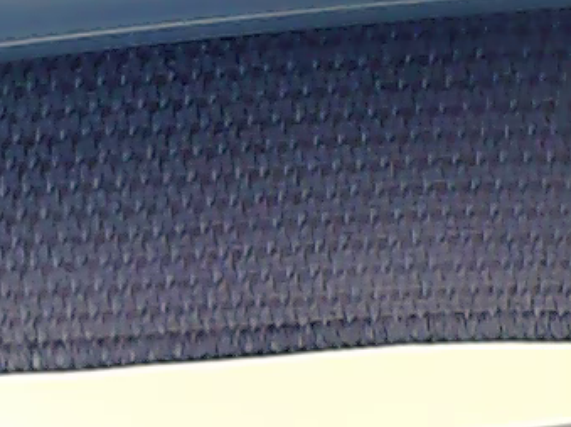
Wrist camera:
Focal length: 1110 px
**Question:** From the camera, how far is the spot at 464,138?
**Answer:** 36.9 centimetres.

**Question:** Distance of the spot at 17,374 from the lens?
**Answer:** 37.4 centimetres.

**Question:** For this image, determine the depth of the spot at 174,247.
**Answer:** 36.9 centimetres.

